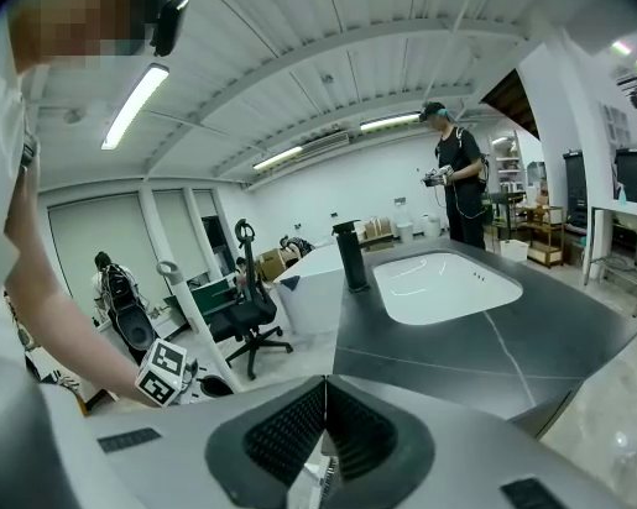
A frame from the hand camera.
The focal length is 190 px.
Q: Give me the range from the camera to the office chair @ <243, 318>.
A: 1.268m
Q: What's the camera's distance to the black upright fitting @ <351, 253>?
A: 0.463m
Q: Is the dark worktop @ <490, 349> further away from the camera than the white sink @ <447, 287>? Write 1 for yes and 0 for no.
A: 0
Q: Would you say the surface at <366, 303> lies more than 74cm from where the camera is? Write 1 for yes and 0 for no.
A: 0
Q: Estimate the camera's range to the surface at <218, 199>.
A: 4.133m
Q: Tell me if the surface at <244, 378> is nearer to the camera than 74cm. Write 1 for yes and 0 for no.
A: 0
